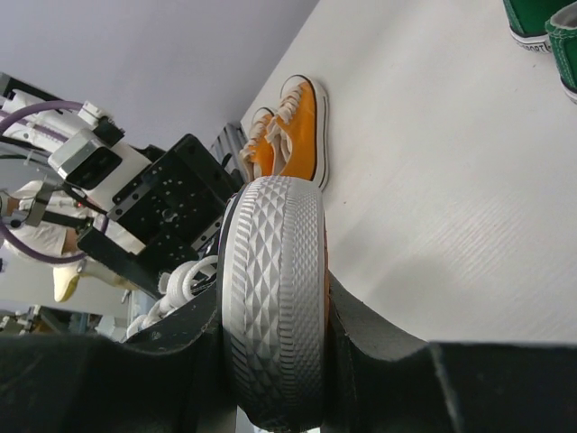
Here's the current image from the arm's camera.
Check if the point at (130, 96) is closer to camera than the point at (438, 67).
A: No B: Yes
A
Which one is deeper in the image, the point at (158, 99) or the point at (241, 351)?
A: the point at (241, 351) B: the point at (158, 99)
B
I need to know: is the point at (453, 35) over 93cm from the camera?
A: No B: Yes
A
